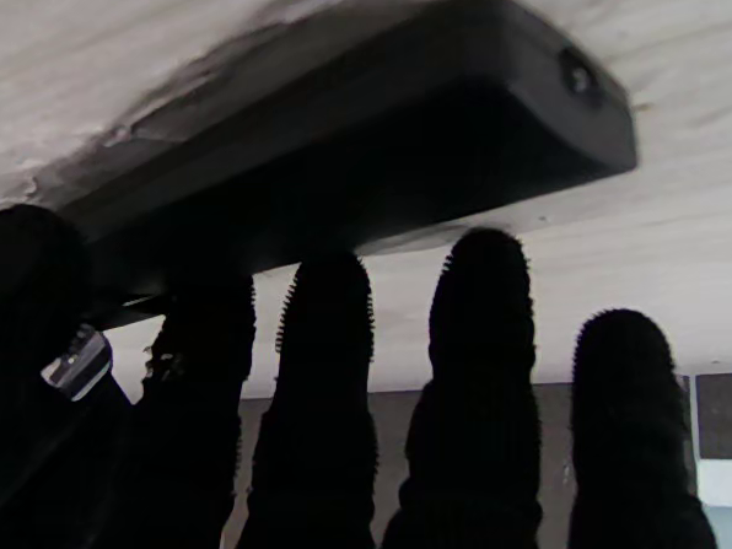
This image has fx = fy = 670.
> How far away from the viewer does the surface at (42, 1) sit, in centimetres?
6.5
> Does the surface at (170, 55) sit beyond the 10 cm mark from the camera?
no
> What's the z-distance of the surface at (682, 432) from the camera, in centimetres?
12.9
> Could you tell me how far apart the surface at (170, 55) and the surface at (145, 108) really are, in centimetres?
1.2
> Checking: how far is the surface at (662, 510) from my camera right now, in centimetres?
11.9
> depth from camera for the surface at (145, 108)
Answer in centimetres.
8.6
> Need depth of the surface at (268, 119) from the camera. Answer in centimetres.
8.0
